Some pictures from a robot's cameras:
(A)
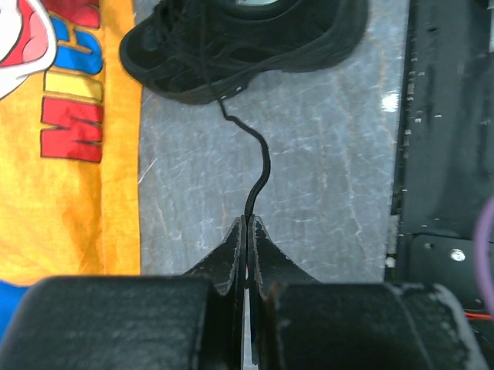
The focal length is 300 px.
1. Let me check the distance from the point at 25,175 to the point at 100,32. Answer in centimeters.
about 20.0cm
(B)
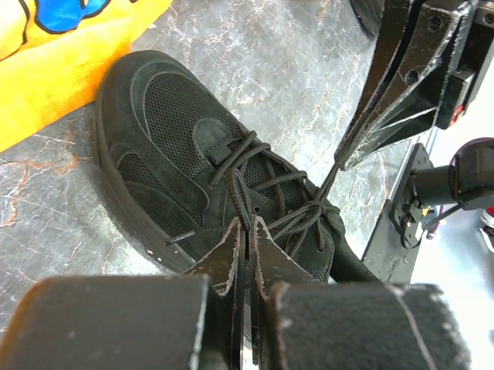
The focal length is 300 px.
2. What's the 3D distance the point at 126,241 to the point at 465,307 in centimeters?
about 67.4cm
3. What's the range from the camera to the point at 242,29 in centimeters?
about 32.4cm
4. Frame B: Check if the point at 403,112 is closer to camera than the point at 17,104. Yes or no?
no
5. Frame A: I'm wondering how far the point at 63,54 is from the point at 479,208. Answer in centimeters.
about 46.8cm
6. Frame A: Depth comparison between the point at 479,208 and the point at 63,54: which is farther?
the point at 63,54
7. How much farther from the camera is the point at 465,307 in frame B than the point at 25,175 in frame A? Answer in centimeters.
24.5cm
